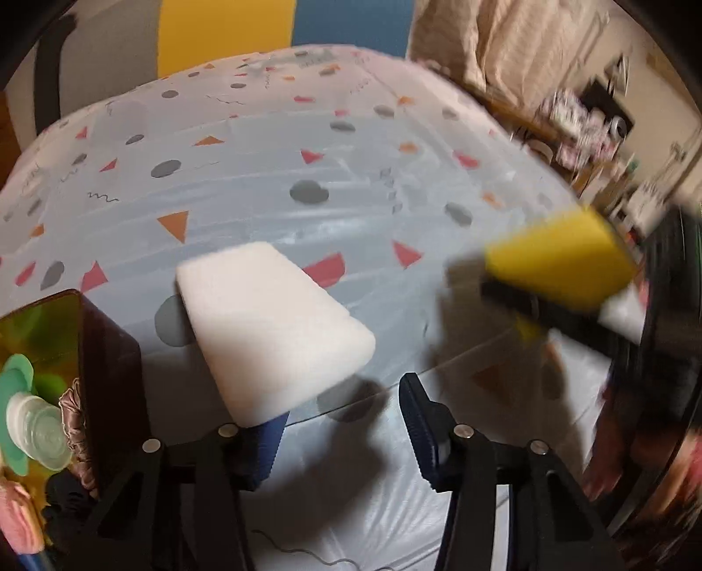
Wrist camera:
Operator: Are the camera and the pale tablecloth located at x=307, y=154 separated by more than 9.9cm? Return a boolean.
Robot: true
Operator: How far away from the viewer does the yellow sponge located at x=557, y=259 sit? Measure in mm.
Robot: roughly 132mm
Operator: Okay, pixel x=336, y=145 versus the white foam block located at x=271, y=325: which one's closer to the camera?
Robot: the white foam block located at x=271, y=325
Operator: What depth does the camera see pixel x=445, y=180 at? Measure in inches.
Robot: roughly 10.0in
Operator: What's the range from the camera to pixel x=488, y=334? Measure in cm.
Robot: roughly 17.2cm
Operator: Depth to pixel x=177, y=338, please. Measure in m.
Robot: roughly 0.125m
